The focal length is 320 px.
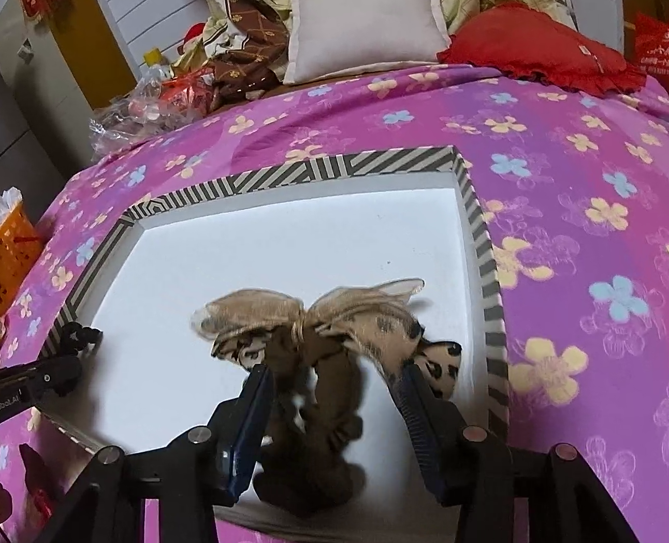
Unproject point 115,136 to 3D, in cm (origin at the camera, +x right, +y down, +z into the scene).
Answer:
(-60.4, -38.8, 67.9)

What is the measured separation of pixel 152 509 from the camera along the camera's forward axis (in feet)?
0.397

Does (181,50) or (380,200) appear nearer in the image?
(380,200)

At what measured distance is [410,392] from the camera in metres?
0.095

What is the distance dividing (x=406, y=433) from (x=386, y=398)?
0.066 ft

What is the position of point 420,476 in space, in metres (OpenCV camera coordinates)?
(0.037, 0.087, 0.112)

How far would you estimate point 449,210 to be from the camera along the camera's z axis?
0.688ft

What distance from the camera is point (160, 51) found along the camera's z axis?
84.5 centimetres

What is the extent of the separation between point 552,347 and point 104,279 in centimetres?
37.0

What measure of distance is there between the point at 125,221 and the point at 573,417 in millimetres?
407

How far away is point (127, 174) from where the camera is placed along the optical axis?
52.3cm

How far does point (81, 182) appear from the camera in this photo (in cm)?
59.9

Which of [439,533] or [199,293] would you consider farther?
[199,293]

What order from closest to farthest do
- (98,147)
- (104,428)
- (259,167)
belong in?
(104,428) → (259,167) → (98,147)

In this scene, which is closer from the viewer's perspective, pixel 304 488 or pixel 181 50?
pixel 304 488

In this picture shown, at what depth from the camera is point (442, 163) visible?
0.210 m

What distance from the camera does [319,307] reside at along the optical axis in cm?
14.1

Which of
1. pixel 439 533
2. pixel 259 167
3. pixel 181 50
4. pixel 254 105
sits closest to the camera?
pixel 439 533

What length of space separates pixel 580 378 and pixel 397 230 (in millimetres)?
146

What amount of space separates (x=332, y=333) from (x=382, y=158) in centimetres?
14.1

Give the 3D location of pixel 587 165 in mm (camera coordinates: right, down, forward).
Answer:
(233, -103, 215)

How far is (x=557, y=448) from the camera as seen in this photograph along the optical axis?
5.9 cm

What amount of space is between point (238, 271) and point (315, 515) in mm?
169
